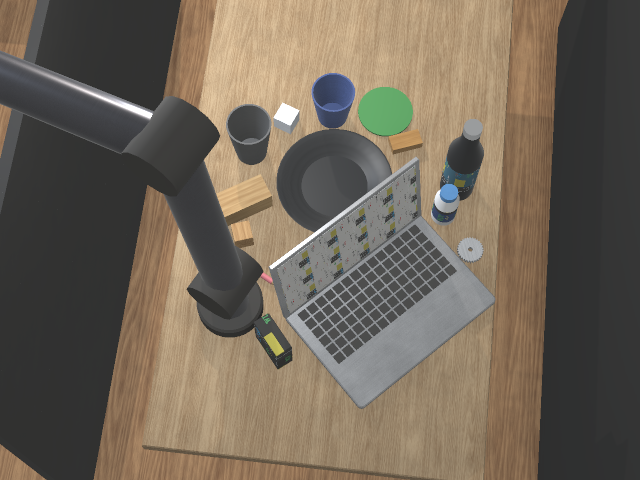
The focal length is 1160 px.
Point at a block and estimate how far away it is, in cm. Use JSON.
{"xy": [405, 141], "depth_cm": 207.3}
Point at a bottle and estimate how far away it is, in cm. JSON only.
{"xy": [445, 205], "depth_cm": 196.1}
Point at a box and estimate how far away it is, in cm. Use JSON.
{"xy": [273, 341], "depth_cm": 186.7}
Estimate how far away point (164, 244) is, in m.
2.883
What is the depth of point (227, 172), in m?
2.068
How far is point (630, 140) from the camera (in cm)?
209.7
